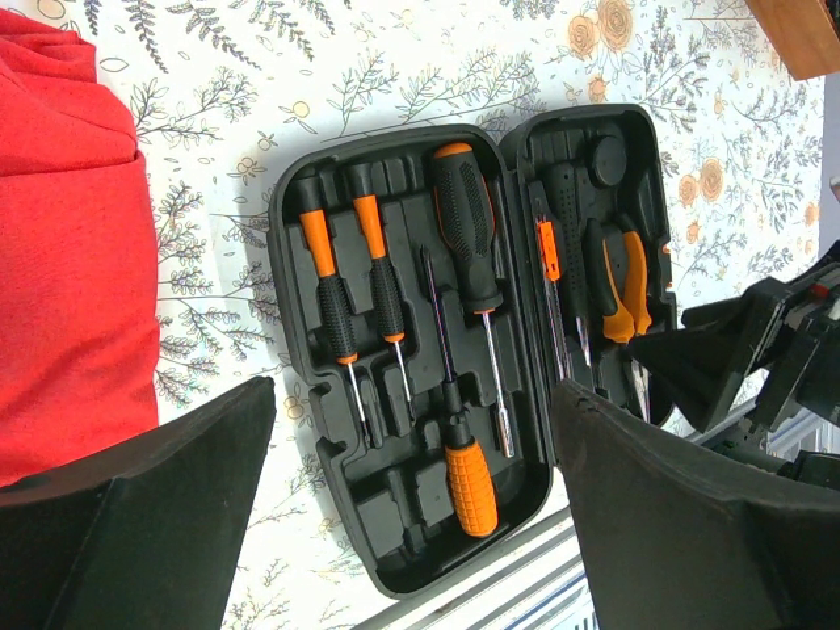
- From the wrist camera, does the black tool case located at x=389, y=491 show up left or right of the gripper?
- Left, judging by the image.
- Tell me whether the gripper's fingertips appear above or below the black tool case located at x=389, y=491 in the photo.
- In the photo, the gripper's fingertips are above the black tool case located at x=389, y=491.
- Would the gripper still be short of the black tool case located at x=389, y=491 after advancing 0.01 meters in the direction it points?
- yes
